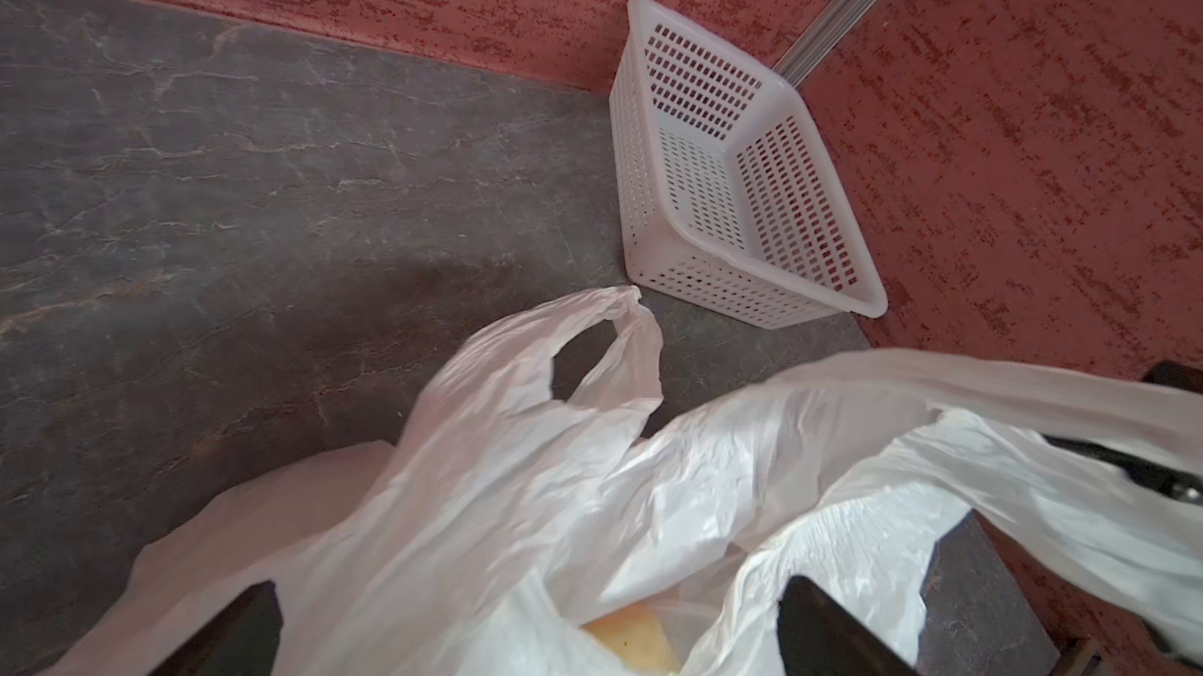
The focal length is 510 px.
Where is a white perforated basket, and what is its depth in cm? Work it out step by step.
Location: (741, 231)
Edges: (729, 44), (761, 326)
Size in pixels = sqrt((761 - 729)**2 + (326 - 44)**2) = 284 px
Actual size ~ 33.6 cm
Distance from the camera = focal length * actual size / size in pixels = 510 * 33.6 / 284 = 60.3 cm
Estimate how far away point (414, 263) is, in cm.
39.5
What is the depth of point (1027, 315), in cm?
56.8
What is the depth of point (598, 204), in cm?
53.5
